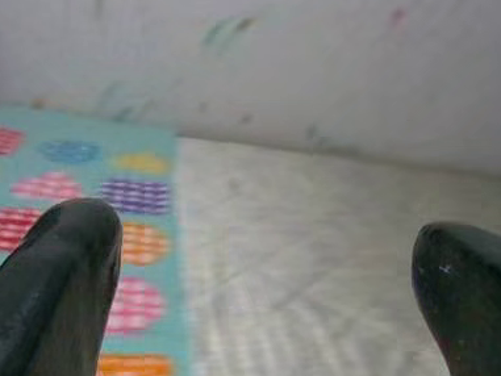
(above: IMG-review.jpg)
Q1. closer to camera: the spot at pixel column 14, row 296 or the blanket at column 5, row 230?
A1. spot at pixel column 14, row 296

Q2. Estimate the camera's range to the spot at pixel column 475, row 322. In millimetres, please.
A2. 81

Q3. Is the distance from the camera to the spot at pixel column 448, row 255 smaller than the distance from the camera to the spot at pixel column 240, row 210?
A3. yep

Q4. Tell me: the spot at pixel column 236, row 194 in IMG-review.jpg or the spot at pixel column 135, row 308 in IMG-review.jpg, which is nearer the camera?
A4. spot at pixel column 135, row 308 in IMG-review.jpg

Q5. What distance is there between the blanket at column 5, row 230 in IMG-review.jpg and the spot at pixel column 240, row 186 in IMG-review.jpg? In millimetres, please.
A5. 480

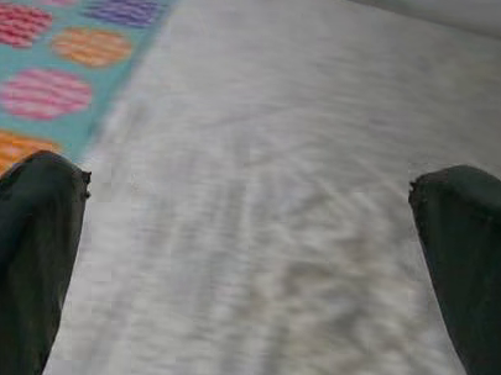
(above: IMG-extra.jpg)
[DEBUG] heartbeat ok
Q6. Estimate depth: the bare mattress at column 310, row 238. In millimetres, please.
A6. 578

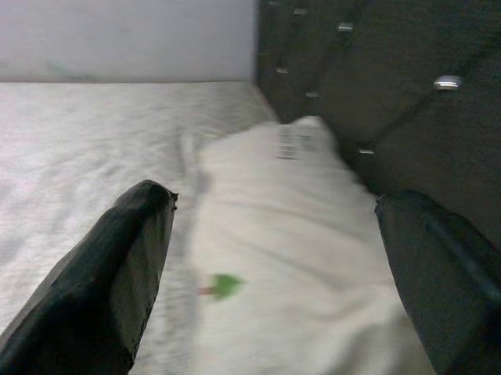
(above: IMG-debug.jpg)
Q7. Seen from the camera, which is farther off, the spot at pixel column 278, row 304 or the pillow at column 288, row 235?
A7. pillow at column 288, row 235

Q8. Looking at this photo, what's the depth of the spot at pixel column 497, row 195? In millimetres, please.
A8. 324

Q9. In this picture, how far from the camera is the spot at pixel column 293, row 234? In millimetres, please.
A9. 386

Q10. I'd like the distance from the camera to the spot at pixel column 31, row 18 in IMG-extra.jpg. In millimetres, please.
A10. 795

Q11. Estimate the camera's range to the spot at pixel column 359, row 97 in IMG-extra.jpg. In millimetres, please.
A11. 855

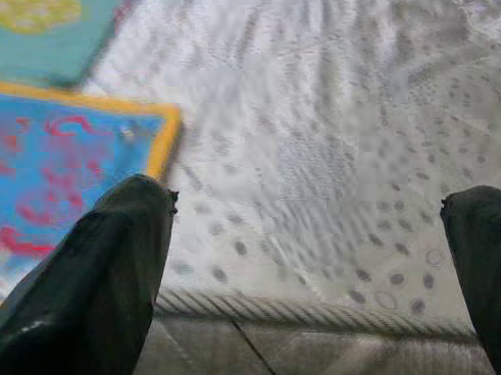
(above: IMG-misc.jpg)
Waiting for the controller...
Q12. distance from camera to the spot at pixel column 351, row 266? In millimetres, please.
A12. 199

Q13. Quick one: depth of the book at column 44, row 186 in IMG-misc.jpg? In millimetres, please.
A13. 207

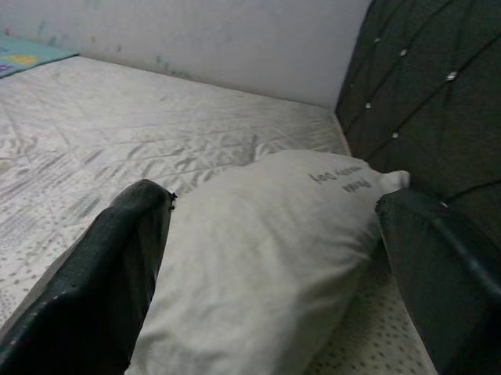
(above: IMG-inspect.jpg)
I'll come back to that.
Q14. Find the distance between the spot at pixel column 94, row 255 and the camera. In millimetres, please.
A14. 60

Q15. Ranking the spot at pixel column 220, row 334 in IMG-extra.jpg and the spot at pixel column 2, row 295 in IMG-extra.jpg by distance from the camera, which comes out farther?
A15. spot at pixel column 220, row 334 in IMG-extra.jpg

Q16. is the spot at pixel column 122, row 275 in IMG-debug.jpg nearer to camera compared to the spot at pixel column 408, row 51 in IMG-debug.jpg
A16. yep

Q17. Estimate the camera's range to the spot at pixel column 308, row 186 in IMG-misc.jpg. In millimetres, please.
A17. 236

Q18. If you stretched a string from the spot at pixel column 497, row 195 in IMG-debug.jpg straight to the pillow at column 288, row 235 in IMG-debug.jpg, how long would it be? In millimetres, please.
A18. 221

